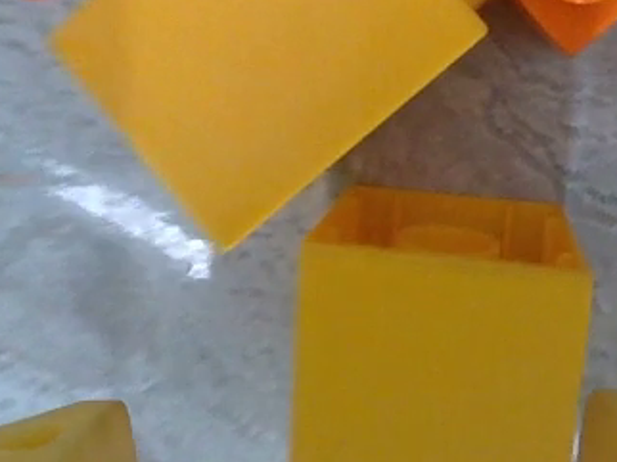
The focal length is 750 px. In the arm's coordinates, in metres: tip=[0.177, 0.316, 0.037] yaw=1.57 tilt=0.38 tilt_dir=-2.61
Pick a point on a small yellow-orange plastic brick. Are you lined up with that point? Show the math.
Small yellow-orange plastic brick: at (434, 397)
Spot straight below the gripper: (357, 431)
Gap right in the image ≈ 0.010 m
Gap up in the image ≈ 0.009 m
Image right, in the arm's axes = (cos(yaw), sin(yaw)) = (cos(1.57), sin(1.57)) = (0.001, 1.000)
Image up, in the arm's axes = (-sin(yaw), cos(yaw)) = (-1.000, 0.001)
Move = gap right × image right + gap up × image up = 0.010 × (0.001, 1.000) + 0.009 × (-1.000, 0.001) = (-0.009, 0.010) m
Goal = tip + move = (0.177, 0.316) + (-0.009, 0.010) = (0.168, 0.326) m
Distance to move = √((-0.009)² + 0.010²) = 0.013 m
Lined up (within 0.02 m)? 0.013 < 0.02, so yes
